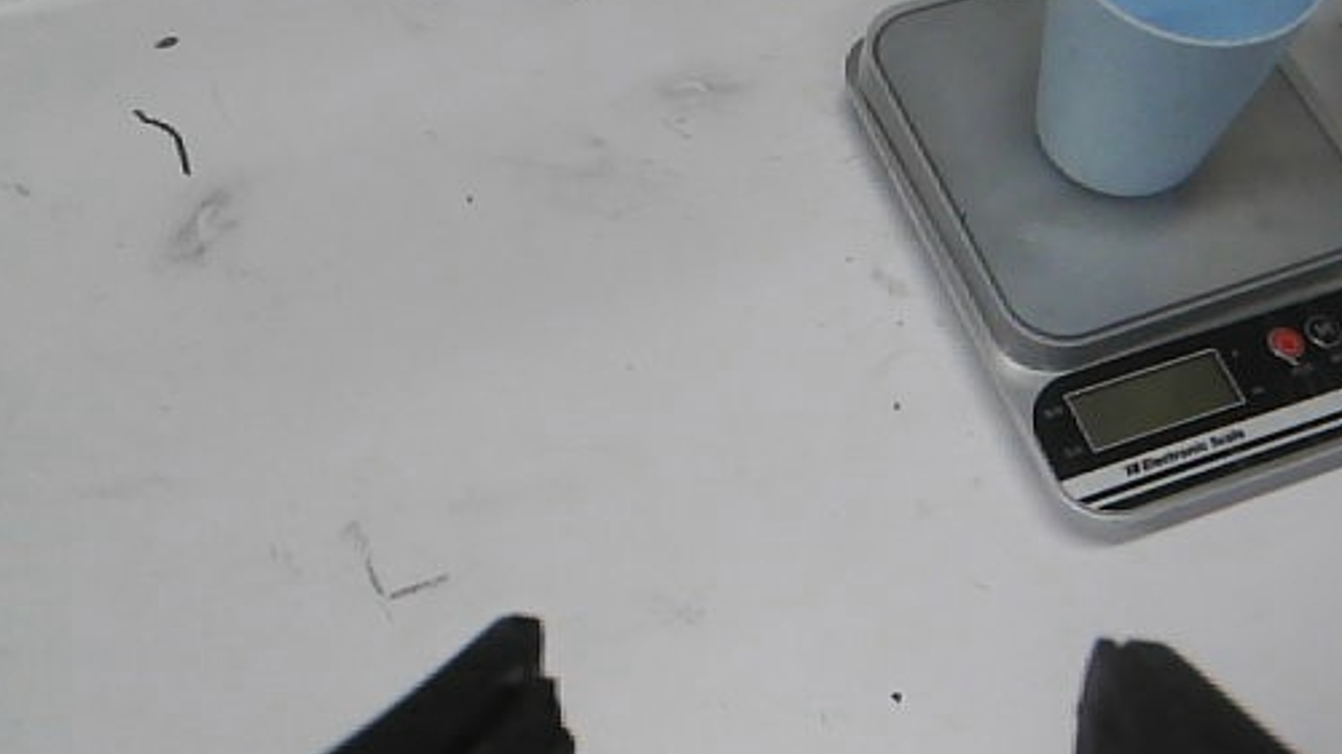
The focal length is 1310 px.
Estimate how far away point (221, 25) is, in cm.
48.1
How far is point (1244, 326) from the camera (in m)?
0.43
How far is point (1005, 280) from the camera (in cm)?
41.0
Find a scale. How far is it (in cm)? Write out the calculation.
Position in the image: (1195, 344)
Opposite edges: (964, 316), (1334, 131)
Span in pixels = sqrt((1334 - 964)**2 + (316 - 131)**2) = 414 px
True span ~ 14.4 cm
Distance from the camera = focal length * true span / span in pixels = 1310 * 14.4 / 414 = 45.6 cm
